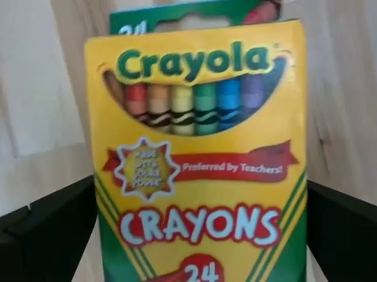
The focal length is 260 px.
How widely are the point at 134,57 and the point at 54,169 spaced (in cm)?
6.9

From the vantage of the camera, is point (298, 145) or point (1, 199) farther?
point (1, 199)

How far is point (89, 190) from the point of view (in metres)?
0.090

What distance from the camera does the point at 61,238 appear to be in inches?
2.89

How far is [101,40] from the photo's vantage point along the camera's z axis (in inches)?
3.04

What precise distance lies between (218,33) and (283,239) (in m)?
0.065

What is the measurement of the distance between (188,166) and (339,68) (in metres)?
0.075

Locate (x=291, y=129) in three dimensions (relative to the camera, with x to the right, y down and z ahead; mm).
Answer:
(30, -3, 77)

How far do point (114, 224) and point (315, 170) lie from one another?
0.273 ft

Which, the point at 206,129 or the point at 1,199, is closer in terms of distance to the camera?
the point at 206,129

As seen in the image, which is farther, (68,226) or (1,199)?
(1,199)

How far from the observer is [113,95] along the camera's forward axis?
78 millimetres

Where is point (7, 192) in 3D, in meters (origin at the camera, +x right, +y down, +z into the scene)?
(-0.085, 0.024, 0.114)

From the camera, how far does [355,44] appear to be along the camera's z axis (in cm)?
10.4

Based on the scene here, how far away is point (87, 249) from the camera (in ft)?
0.382

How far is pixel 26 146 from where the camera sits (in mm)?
112

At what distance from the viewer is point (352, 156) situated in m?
0.109
